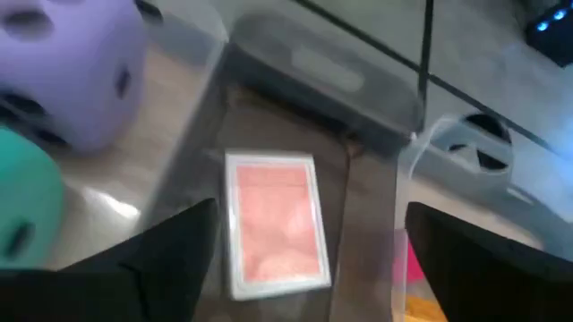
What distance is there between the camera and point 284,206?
20.2cm

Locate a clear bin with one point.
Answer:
(376, 98)

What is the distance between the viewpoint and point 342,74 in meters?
0.218

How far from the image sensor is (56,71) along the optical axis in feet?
0.406

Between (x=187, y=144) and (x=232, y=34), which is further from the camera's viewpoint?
(x=187, y=144)

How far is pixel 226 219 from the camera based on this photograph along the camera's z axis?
185 millimetres

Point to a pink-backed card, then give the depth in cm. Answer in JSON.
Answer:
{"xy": [272, 223], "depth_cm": 19.3}

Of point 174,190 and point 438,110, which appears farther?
point 438,110

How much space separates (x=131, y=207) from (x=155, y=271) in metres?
0.140

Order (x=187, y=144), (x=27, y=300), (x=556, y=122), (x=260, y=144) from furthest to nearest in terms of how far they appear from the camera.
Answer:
(x=556, y=122) > (x=260, y=144) > (x=187, y=144) > (x=27, y=300)

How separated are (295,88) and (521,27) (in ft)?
11.501

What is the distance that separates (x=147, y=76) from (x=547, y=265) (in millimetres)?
245

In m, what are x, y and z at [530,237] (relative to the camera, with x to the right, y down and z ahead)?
(0.266, 0.082, 0.317)

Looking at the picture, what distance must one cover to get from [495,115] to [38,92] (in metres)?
2.431

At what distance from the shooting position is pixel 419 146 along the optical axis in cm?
21.3

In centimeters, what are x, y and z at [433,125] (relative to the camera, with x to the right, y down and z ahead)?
(10.7, -2.7, 21.2)

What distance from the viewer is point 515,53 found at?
245.8 cm

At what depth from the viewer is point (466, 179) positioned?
27.4 cm

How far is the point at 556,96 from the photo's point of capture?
243.8cm
